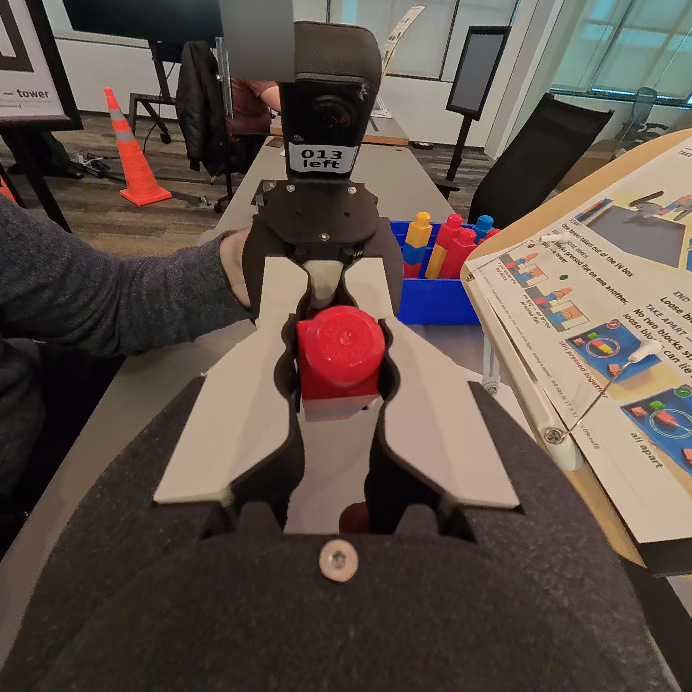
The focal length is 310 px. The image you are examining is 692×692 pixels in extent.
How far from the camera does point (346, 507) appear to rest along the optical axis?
31.9 cm

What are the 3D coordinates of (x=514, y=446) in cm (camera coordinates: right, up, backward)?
(3.9, -2.3, -7.4)

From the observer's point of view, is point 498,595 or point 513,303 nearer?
point 498,595

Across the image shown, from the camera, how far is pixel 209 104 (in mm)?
1864

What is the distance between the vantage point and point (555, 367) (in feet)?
0.79

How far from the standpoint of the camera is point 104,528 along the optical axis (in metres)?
0.06

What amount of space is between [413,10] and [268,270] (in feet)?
8.52

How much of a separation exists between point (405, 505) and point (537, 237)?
1.189 ft

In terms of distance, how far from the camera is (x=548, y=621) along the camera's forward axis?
0.04 m

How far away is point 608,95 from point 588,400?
6342 mm

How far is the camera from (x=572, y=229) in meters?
0.32

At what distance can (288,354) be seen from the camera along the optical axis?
0.330 ft

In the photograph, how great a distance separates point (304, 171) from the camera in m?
0.20

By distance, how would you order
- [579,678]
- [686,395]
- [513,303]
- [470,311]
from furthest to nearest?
[470,311] → [513,303] → [686,395] → [579,678]

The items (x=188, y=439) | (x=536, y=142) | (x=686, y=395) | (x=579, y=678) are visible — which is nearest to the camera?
(x=579, y=678)

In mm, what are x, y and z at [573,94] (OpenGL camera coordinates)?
(3072, 3403, -4313)

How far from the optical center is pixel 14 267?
270 millimetres

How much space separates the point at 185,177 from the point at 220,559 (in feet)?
12.11

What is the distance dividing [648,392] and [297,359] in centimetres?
22.8

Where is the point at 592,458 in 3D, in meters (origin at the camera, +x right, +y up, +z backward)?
(0.150, -0.068, -0.194)

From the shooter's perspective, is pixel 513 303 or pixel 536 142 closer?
pixel 513 303

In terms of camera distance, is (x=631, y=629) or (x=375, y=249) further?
(x=375, y=249)

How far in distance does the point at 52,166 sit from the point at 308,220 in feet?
12.29
